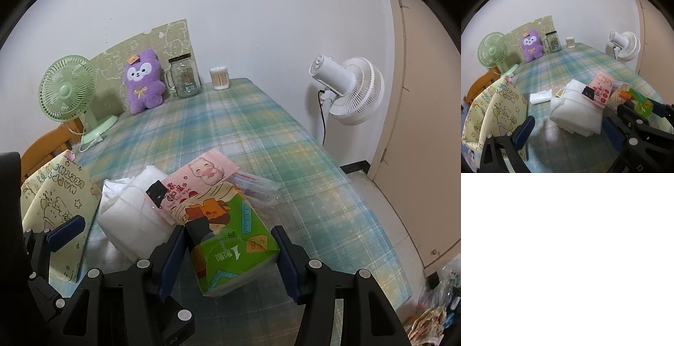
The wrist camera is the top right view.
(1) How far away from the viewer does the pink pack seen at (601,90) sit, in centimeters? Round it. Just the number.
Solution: 13
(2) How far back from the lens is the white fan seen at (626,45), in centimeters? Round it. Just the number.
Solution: 44
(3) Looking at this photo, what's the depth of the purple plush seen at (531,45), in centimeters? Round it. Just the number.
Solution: 41
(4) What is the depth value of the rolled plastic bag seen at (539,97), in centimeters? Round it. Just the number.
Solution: 19
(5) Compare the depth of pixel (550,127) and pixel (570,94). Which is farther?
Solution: pixel (550,127)
